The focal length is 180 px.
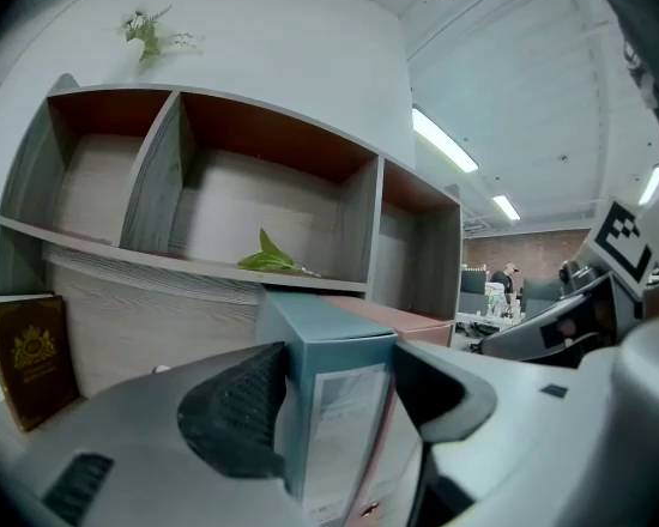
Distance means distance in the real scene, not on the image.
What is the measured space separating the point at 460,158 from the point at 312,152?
2.169 metres

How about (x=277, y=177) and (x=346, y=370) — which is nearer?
(x=346, y=370)

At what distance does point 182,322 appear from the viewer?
0.847 ft

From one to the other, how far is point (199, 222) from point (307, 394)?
0.309 meters

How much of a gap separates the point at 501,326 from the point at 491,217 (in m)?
3.360

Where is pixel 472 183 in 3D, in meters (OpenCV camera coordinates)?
(2.312, -1.275, 2.278)

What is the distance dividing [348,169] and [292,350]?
1.023ft

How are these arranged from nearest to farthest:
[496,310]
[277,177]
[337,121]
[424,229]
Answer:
[277,177]
[337,121]
[424,229]
[496,310]

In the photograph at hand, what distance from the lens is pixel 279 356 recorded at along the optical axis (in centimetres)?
10.7

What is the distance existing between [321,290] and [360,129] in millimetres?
431

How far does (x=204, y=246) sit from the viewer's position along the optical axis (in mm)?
274

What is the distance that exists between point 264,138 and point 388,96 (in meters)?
0.525

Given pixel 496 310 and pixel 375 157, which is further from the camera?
pixel 496 310

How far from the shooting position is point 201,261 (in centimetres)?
23.1

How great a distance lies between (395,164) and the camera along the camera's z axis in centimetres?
27.1

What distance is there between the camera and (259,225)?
312 mm

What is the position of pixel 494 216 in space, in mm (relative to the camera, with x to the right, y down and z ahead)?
(3865, -1077, 3233)

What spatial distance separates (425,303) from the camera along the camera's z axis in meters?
0.418

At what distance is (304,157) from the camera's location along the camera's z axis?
290 millimetres

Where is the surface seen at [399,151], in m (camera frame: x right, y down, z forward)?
(0.209, -0.336, 0.463)

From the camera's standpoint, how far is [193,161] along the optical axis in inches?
10.07

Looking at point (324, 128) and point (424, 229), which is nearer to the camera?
point (324, 128)

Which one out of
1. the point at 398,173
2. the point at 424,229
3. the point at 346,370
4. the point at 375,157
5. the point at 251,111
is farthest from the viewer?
the point at 424,229
